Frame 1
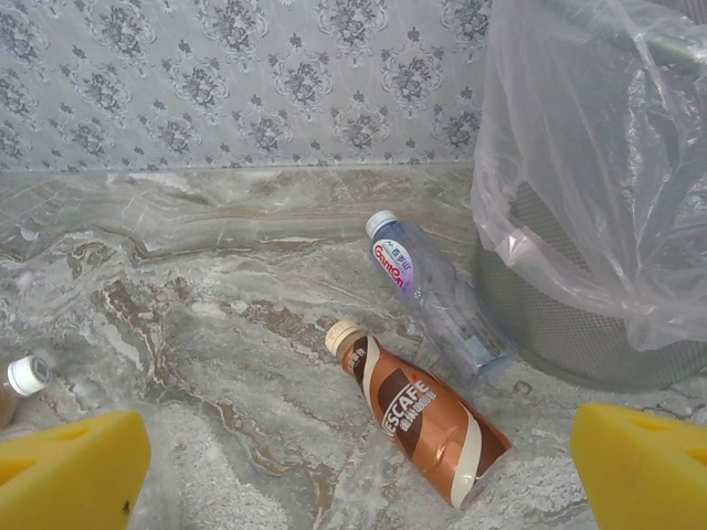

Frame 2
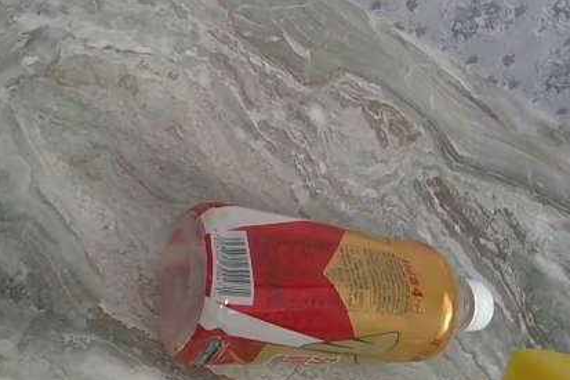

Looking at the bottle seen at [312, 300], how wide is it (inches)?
2.5 in

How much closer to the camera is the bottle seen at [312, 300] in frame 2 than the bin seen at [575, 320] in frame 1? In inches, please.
1.9 in

